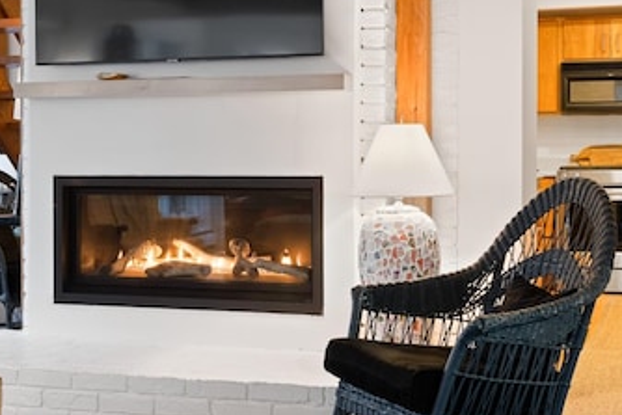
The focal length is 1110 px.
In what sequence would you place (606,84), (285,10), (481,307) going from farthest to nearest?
(606,84)
(285,10)
(481,307)

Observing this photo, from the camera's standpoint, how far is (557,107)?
27.7ft

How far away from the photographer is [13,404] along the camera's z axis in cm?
369

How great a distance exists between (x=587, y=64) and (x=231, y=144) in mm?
4956

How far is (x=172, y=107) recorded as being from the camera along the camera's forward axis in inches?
164

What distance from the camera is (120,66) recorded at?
13.9ft

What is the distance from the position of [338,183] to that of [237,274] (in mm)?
535

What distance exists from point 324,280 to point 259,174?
457 millimetres

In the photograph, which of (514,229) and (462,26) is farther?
(462,26)

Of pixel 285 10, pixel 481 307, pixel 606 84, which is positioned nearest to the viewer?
pixel 481 307

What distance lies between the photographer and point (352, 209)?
3945 mm

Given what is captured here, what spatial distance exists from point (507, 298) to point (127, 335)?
165 centimetres

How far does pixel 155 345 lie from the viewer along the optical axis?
4102mm

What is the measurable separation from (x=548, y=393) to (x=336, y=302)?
129cm

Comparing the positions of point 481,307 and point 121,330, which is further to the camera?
point 121,330

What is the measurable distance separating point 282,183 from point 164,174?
1.56 feet

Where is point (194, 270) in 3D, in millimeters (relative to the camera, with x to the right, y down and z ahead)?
(-444, 241, 4204)

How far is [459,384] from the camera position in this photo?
2.66m

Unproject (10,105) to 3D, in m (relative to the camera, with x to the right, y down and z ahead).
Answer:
(-1.79, -0.61, 6.54)

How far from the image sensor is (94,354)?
389 centimetres

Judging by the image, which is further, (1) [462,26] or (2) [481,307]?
(1) [462,26]

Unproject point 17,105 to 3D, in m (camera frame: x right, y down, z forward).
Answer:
(-2.05, -0.72, 7.67)

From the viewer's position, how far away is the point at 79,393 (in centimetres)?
362
